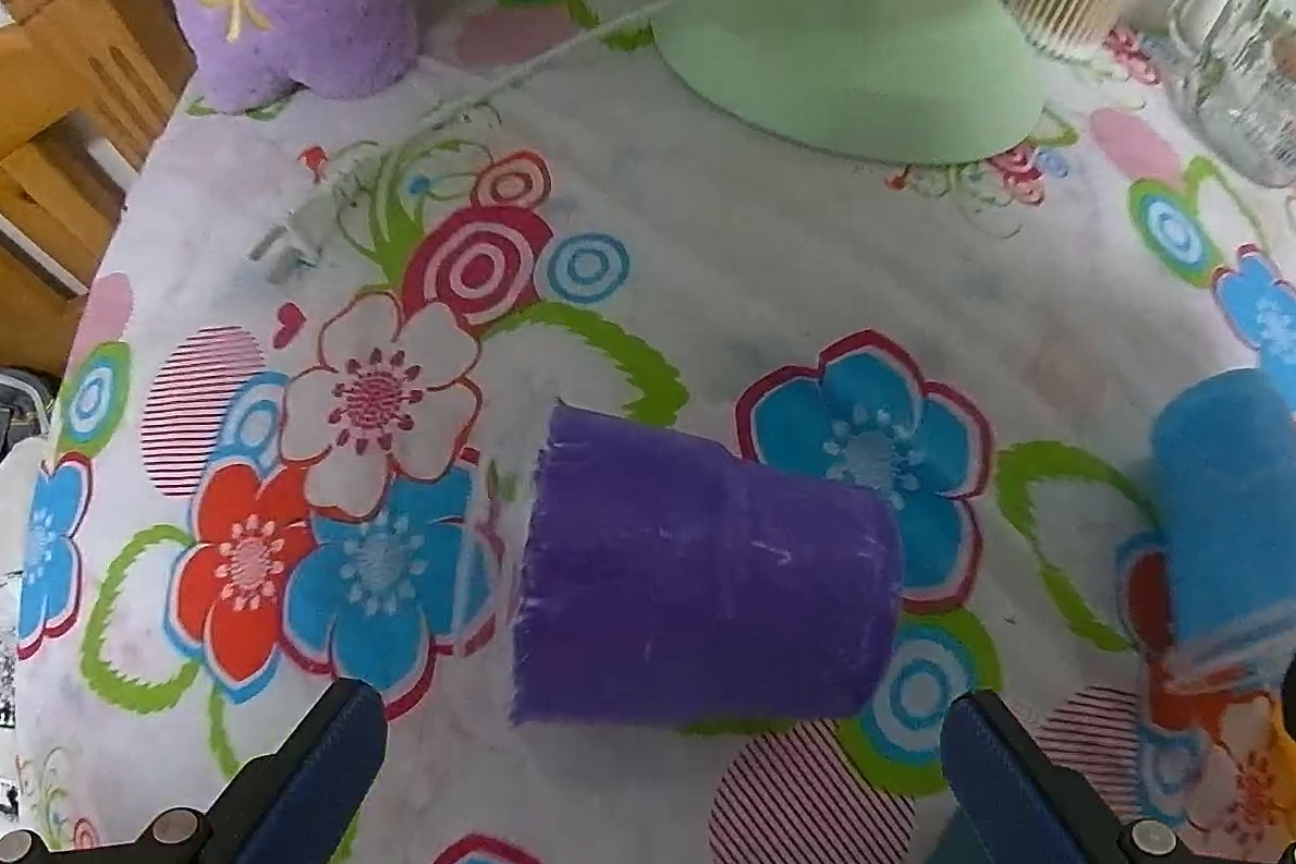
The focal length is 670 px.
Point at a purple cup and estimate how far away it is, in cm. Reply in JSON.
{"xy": [692, 581], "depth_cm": 11.2}
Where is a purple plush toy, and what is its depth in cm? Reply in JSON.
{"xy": [334, 5], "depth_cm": 19.2}
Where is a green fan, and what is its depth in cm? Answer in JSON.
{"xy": [855, 45], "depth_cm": 20.8}
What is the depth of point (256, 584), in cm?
17.7
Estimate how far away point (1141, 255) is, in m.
0.20
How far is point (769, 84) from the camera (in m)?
0.21
